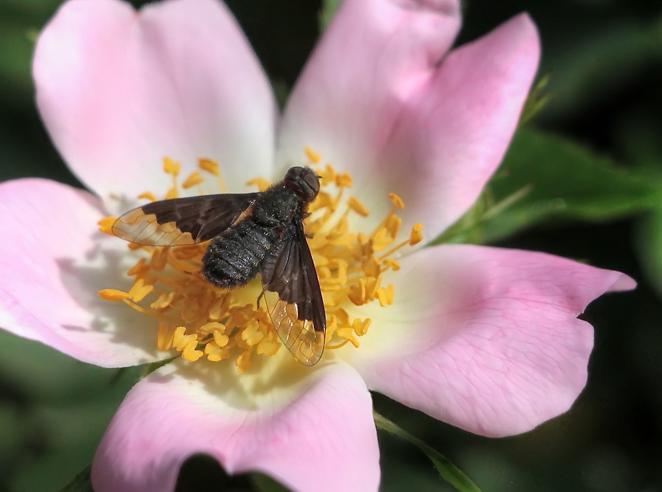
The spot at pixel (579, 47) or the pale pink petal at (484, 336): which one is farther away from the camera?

spot at pixel (579, 47)

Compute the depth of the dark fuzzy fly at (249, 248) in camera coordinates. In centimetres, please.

8

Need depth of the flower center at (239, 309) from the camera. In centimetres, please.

8

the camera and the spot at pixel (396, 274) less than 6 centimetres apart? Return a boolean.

False

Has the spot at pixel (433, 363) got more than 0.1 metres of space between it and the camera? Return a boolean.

False

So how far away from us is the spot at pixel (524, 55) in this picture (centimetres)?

8

